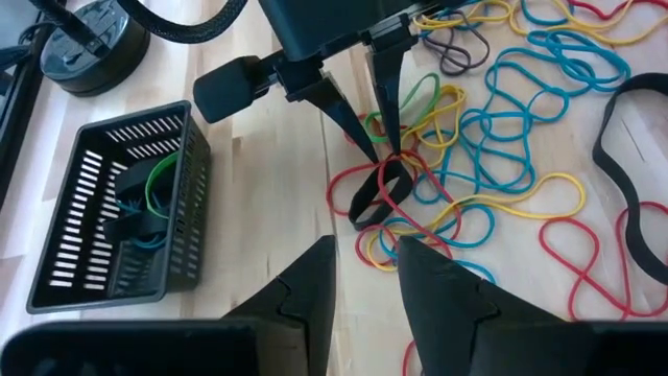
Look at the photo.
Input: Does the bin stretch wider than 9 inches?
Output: no
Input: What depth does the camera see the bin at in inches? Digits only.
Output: 11.7
